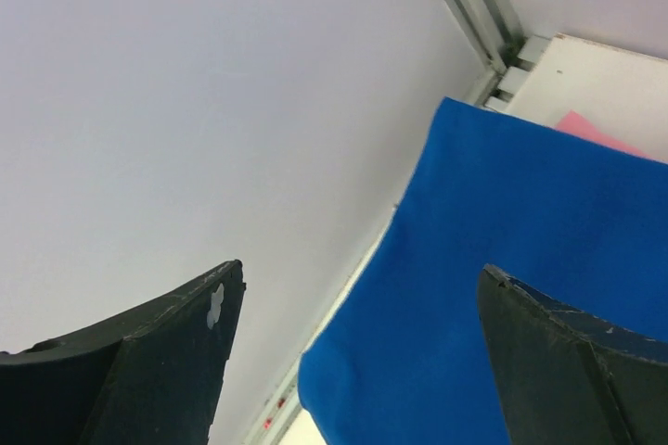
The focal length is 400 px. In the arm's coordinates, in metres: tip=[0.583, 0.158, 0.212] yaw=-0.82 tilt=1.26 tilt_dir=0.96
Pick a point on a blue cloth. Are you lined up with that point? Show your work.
Blue cloth: pixel (610, 226)
Going straight down, the gripper lands at: (449, 304)
Error right in the picture ≈ 0.084 m
Error up in the picture ≈ 0.033 m
Picture right, in the arm's axes = (cos(yaw), sin(yaw)) = (cos(-0.82), sin(-0.82)) = (0.682, -0.731)
Picture up, in the arm's axes = (-sin(yaw), cos(yaw)) = (0.731, 0.682)
Move = error right × picture right + error up × picture up = 0.084 × (0.682, -0.731) + 0.033 × (0.731, 0.682) = (0.081, -0.039) m
Goal = tip + move = (0.583, 0.158) + (0.081, -0.039) = (0.664, 0.119) m
Length of the move = √(0.081² + (-0.039)²) = 0.090 m
Lined up (within 0.02 m)? 0.090 ≥ 0.02, so no
